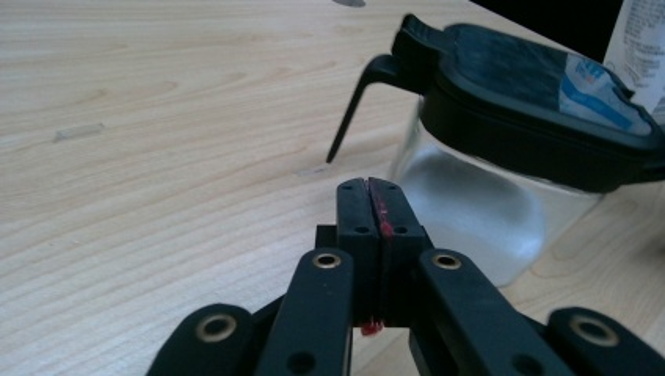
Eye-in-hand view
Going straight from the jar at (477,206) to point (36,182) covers 19.3 cm.
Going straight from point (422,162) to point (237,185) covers 9.6 cm.
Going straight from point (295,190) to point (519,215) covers 10.6 cm.
